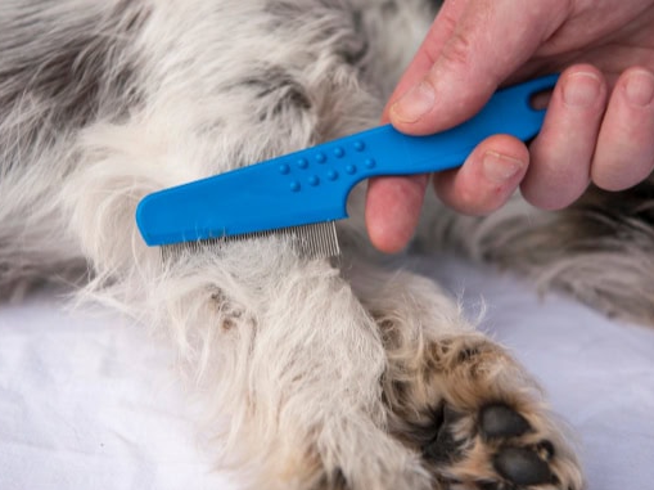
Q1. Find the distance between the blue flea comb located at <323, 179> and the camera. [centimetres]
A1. 38.4 cm

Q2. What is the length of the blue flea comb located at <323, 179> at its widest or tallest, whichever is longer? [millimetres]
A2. 155 mm

